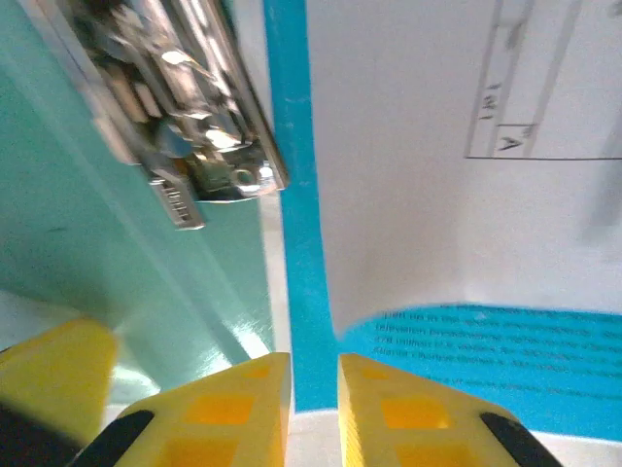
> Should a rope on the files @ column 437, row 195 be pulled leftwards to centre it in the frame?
yes
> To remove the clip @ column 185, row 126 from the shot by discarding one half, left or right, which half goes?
left
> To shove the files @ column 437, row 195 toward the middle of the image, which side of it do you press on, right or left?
right
